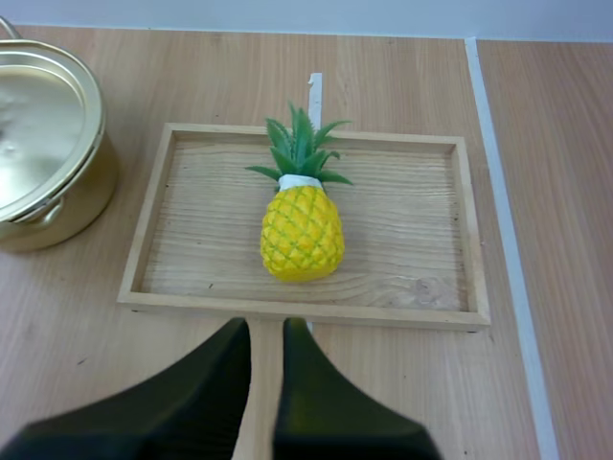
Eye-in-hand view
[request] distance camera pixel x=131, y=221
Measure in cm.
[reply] Maybe 31.4 centimetres.
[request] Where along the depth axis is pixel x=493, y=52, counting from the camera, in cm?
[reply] Roughly 39.2 centimetres from the viewpoint.
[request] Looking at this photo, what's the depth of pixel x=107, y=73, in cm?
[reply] 38.3 centimetres from the camera.
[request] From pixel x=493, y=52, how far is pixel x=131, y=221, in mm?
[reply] I get 399 millimetres.
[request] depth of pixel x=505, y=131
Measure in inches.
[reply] Somewhere near 13.8 inches.
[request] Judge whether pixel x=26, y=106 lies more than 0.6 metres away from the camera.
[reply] no
